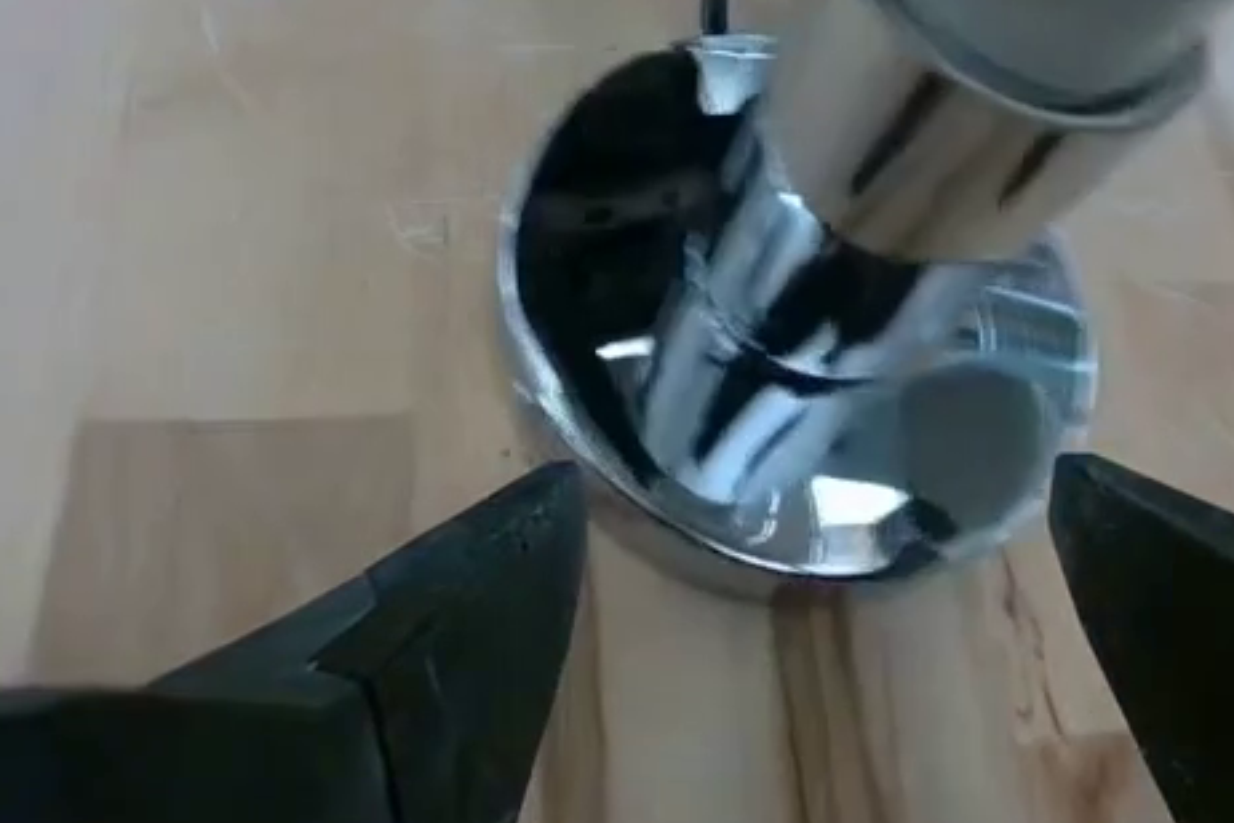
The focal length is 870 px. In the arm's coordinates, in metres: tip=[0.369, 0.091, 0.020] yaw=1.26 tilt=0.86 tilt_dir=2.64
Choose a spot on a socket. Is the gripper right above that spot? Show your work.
Socket: pixel (799, 415)
Going straight down, the gripper lands at: (797, 538)
Error right in the image ≈ -0.001 m
Error up in the image ≈ 0.016 m
Image right, in the arm's axes = (cos(yaw), sin(yaw)) = (cos(1.26), sin(1.26)) = (0.306, 0.952)
Image up, in the arm's axes = (-sin(yaw), cos(yaw)) = (-0.952, 0.306)
Move = error right · image right + error up · image up = -0.001 · (0.306, 0.952) + 0.016 · (-0.952, 0.306) = (-0.016, 0.004) m
Goal = tip + move = (0.369, 0.091) + (-0.016, 0.004) = (0.353, 0.095) m
Distance to move = √((-0.016)² + 0.004²) = 0.016 m
Lined up (within 0.02 m)? 0.016 < 0.02, so yes
